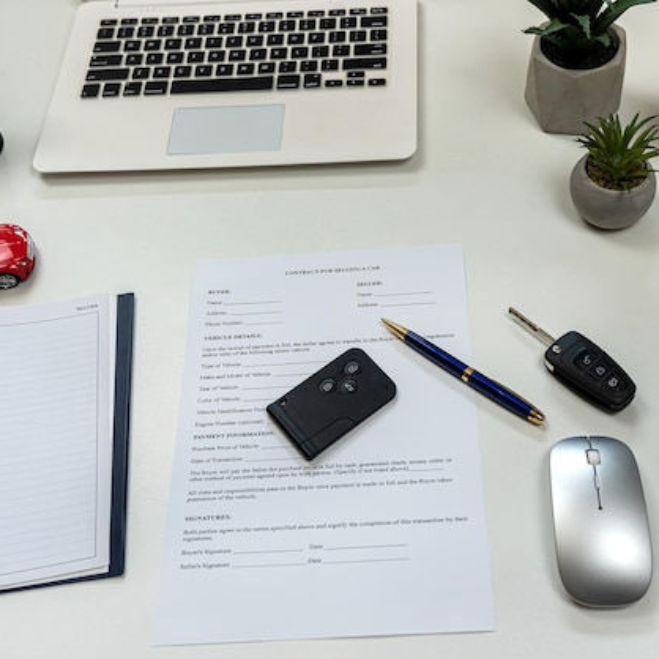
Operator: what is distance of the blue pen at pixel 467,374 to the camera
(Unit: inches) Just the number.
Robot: 30.6
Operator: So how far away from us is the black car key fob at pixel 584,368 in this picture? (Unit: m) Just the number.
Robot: 0.766
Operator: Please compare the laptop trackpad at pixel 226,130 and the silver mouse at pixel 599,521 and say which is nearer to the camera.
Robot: silver mouse
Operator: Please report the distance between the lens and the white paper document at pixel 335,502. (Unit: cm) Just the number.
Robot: 74.6
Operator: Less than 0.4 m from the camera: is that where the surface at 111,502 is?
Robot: No
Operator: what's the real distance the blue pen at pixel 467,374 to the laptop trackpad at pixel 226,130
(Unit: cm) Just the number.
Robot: 29.6
